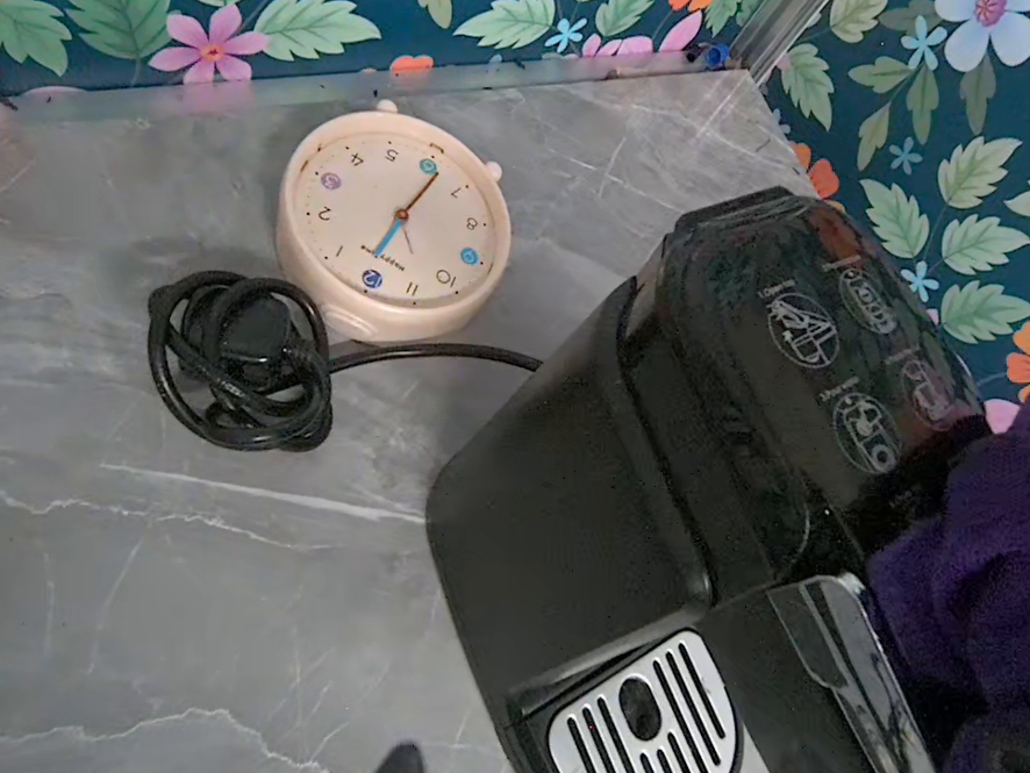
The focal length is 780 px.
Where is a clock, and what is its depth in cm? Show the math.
Position in the image: (393, 231)
Edge pixels: (290, 161), (490, 294)
Apparent span = sqrt((490 - 290)^2 + (294 - 161)^2) = 240 px
True span: about 12.4 cm
Depth = focal length * true span / apparent span = 780 * 12.4 / 240 = 40.3 cm
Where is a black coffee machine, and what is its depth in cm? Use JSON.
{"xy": [665, 513], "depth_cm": 25.4}
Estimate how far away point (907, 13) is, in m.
0.633
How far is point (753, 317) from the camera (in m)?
0.229
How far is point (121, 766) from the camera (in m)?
0.302
